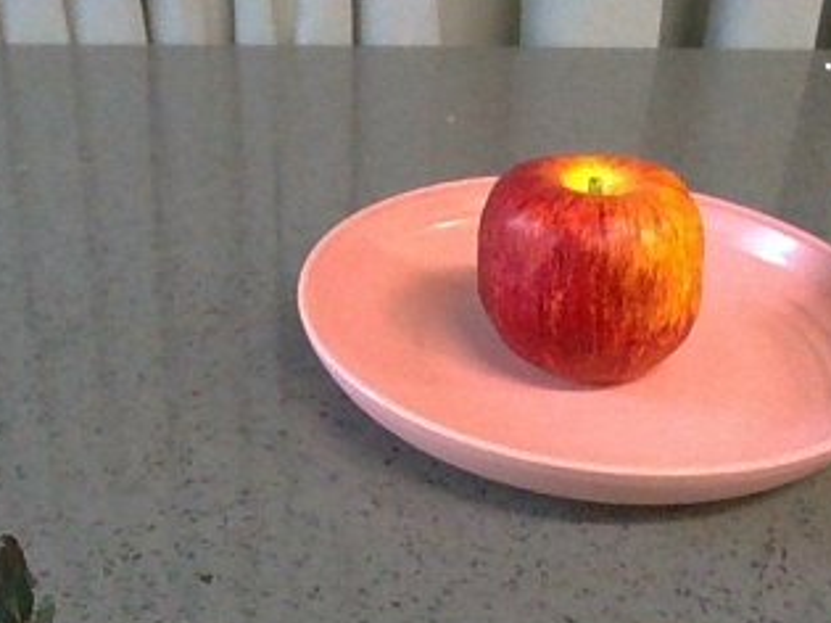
Prompt: With the gripper opened to 0.03 metres, will the apple fit between the fingers?
Response: no

Prompt: Need depth of the apple from the camera. Answer in metres. Digits only.
Response: 0.296

